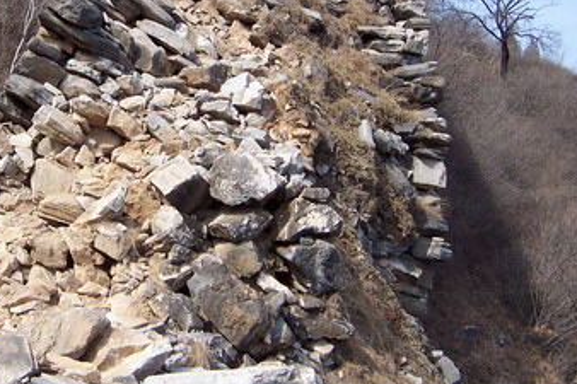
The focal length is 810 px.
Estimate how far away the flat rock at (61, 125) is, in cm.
608.2
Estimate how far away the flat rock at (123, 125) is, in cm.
560.0
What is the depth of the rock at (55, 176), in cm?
505.0
